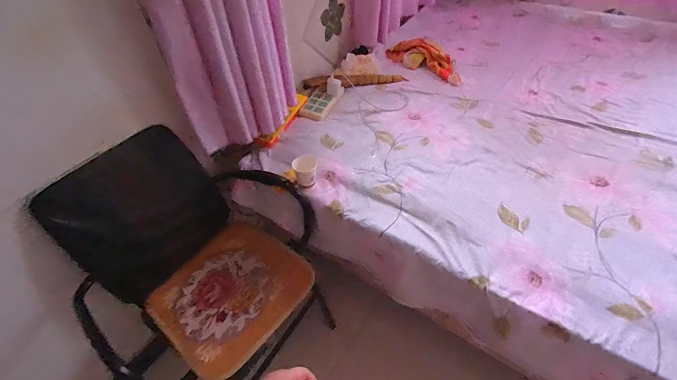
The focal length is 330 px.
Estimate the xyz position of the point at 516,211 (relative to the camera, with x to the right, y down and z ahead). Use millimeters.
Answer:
(493, 60, 908)

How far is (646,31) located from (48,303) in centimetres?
264.7

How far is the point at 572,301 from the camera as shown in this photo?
0.730m

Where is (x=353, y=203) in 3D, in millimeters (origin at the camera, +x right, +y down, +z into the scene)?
(43, 39, 953)

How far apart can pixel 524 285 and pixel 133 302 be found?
1145 millimetres

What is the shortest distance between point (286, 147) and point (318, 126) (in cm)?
14.4

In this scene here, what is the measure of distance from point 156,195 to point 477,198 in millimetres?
974

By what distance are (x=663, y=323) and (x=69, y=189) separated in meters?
1.396

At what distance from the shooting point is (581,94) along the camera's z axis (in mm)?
1290

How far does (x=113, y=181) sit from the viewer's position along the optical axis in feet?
3.013

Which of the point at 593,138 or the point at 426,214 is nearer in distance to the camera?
the point at 426,214

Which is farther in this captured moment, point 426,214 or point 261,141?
point 261,141

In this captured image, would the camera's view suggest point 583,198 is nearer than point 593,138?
Yes

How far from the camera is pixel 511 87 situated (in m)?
1.346

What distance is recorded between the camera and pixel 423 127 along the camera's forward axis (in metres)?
1.185

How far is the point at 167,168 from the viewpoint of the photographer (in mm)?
1021

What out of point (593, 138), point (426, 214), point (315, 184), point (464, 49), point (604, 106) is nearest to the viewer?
point (426, 214)

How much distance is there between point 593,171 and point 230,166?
45.60 inches

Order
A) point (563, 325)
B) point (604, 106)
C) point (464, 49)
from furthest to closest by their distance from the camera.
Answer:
point (464, 49)
point (604, 106)
point (563, 325)

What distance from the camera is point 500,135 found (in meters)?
1.165

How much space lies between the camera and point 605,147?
1066mm

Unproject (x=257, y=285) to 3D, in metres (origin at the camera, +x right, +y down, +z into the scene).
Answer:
(-0.254, 0.300, 1.032)

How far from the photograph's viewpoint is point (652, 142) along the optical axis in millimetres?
1085
